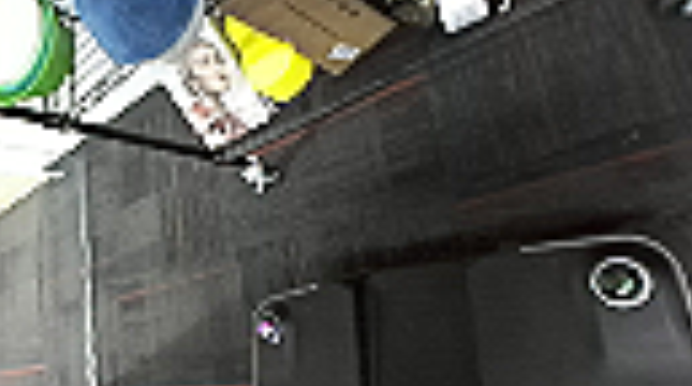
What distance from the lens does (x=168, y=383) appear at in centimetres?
141.8

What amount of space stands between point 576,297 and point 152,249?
1.343m

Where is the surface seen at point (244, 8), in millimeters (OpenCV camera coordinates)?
(-147, -265, 666)

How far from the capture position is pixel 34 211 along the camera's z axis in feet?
6.694

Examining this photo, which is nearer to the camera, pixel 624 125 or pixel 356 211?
pixel 624 125

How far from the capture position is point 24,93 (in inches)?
25.85

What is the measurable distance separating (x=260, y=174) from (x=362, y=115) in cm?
29.4

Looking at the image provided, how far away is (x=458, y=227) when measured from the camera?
0.966 meters

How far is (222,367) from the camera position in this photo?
129.2 centimetres

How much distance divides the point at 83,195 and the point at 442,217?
1.525 m

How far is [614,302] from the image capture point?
0.552 metres

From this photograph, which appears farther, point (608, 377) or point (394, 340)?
point (394, 340)

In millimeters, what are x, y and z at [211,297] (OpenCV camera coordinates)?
(-398, 311, 1347)

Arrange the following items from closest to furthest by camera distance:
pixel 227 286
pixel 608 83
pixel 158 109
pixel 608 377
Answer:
pixel 608 377, pixel 608 83, pixel 227 286, pixel 158 109

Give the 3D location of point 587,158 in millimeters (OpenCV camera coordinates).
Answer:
(411, -59, 857)

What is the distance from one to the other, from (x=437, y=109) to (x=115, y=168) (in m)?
1.297

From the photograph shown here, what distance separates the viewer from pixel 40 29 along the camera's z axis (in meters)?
0.631

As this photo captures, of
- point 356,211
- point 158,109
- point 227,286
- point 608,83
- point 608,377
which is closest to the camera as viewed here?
point 608,377

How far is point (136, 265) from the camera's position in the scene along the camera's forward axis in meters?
1.590

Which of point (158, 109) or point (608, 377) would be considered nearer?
point (608, 377)

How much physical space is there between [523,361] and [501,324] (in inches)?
1.96

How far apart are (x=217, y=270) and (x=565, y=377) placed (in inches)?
39.68

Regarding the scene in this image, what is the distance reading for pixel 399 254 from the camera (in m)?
1.028
